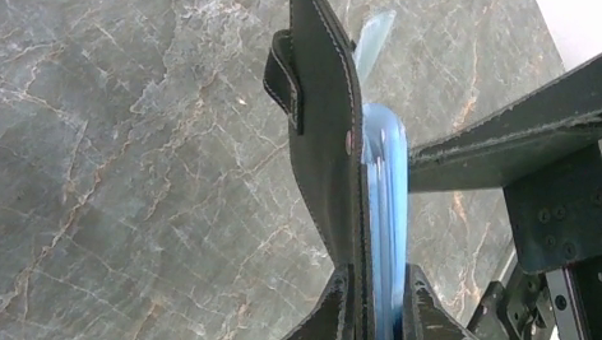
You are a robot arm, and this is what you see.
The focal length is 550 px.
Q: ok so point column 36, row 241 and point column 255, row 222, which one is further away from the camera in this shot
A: Point column 255, row 222 lies farther out.
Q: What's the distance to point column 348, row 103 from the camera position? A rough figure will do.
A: Point column 348, row 103 sits about 141 mm away.
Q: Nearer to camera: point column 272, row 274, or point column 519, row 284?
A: It looks like point column 272, row 274 is nearer.
